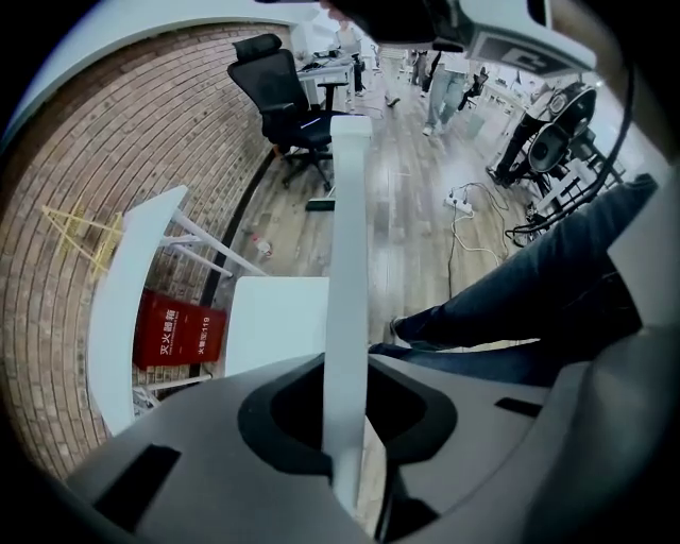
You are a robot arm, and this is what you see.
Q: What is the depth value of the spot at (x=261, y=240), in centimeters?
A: 91.3
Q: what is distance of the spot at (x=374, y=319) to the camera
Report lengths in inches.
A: 34.2
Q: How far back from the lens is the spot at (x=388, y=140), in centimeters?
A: 144.7
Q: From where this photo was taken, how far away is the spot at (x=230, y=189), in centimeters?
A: 102.4
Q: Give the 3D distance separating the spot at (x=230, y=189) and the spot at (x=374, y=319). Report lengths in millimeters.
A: 1409
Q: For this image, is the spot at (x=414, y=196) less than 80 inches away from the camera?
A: yep
